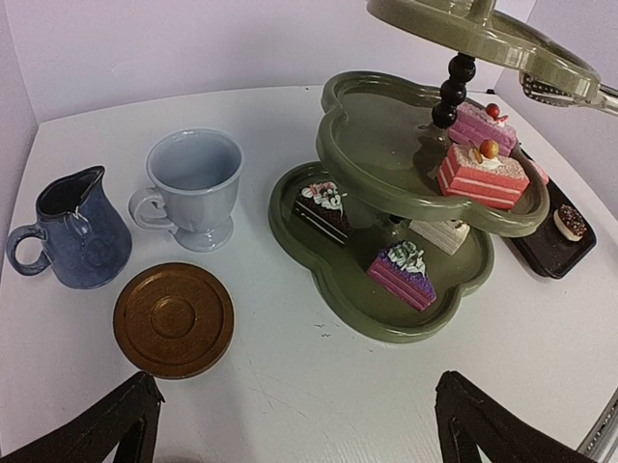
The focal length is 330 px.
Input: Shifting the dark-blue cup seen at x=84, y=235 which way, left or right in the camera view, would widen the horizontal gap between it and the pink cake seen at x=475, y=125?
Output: left
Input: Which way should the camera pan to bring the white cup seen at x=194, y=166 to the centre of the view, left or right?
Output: left
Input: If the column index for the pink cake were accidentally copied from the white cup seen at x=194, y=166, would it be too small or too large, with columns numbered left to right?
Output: too small
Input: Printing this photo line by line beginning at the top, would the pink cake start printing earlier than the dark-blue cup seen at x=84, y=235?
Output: yes
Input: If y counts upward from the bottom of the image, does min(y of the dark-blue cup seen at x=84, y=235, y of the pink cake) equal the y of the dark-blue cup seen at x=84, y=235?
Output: yes
